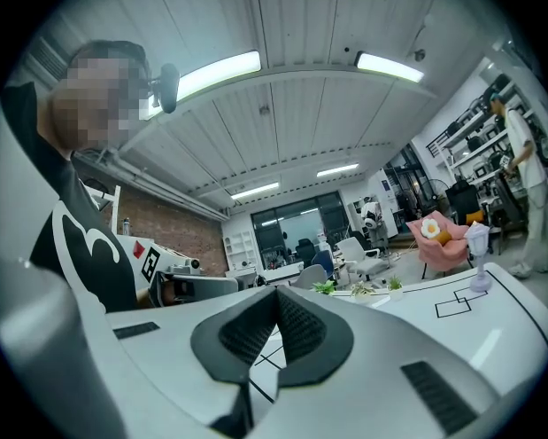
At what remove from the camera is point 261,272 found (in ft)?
13.994

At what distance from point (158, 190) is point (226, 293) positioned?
9.134ft

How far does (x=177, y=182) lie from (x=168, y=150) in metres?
1.000

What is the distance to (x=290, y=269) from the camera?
4267mm

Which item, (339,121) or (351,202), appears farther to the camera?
(351,202)

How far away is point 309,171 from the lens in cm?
371.2

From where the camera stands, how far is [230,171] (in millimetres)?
2882

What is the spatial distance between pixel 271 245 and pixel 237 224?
135.3 cm

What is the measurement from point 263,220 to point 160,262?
4.270 meters

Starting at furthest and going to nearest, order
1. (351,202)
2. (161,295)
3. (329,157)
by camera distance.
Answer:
(351,202)
(329,157)
(161,295)

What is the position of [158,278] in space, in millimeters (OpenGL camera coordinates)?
(-174, -87, -154)

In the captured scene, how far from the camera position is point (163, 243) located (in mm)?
2107

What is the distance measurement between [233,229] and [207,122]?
3425mm

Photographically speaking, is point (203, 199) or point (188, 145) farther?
point (203, 199)

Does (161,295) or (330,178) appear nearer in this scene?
(161,295)

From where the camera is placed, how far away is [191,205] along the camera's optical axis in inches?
117.14

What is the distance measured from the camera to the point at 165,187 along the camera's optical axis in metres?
2.008

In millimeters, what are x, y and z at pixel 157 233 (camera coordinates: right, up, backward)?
(-2178, -259, -2024)

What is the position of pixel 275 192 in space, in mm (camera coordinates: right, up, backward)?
(57, 905, -4331)

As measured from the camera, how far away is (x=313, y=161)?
2.955 meters

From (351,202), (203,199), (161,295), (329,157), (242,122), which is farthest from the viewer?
(351,202)

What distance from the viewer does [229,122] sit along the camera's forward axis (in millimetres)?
1703

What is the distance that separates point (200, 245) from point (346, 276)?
3.729m
